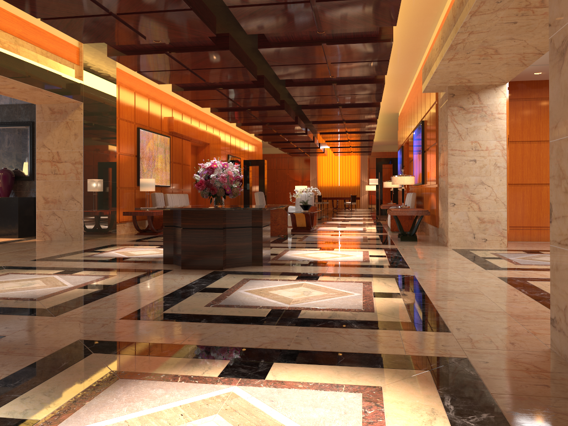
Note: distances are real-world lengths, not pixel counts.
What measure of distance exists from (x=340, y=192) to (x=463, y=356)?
30.4 meters

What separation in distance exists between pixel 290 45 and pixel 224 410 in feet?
22.2

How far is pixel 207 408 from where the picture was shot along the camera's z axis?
205 centimetres

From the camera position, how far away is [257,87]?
10976 millimetres

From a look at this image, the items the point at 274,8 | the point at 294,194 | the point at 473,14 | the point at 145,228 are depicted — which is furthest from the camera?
the point at 294,194

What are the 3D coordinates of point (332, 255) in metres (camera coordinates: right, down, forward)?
(0.71, 0.91, 7.24)

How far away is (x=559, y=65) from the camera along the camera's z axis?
2.70 meters

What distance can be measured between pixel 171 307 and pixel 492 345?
7.73 ft

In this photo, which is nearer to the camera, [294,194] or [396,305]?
[396,305]

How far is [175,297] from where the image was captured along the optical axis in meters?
4.31

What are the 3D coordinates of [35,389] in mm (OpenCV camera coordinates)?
(-1145, 901, 2262)

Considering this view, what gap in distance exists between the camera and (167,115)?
14.1 m

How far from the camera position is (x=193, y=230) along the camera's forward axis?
232 inches

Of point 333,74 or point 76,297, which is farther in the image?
point 333,74

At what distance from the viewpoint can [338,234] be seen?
1096cm

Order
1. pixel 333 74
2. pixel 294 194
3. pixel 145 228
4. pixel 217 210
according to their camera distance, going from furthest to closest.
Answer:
pixel 294 194, pixel 145 228, pixel 333 74, pixel 217 210

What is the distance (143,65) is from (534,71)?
680cm

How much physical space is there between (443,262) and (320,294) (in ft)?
8.87

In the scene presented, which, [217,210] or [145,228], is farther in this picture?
[145,228]

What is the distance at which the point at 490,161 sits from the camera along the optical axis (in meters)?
8.23

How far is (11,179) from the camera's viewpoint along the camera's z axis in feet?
35.8

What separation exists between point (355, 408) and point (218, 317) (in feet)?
5.68

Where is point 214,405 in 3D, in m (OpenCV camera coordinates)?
(-0.29, 0.90, 2.08)
